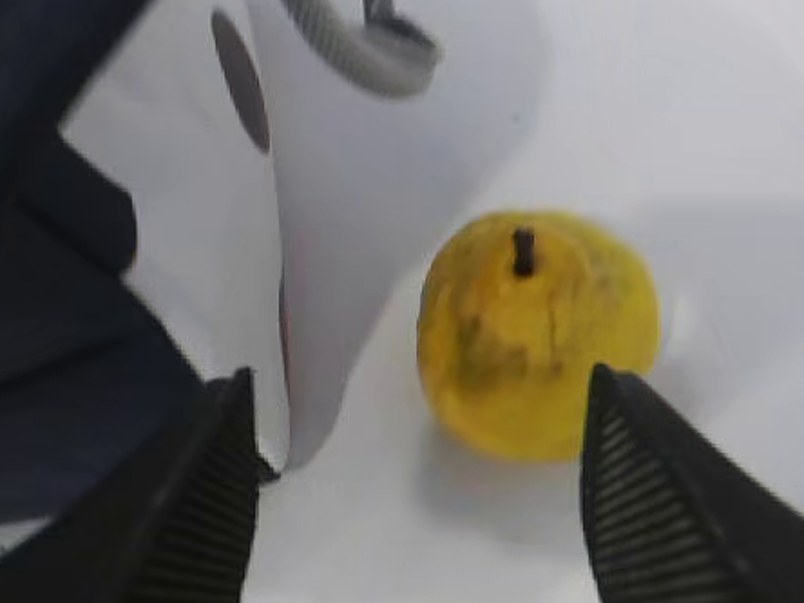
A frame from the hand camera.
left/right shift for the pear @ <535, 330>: 0.029 m to the right
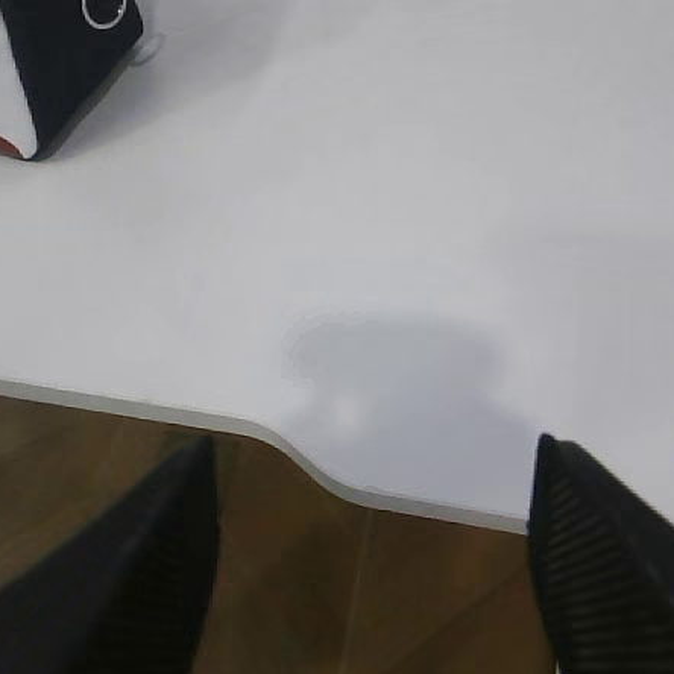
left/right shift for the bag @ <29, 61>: 0.176 m to the left
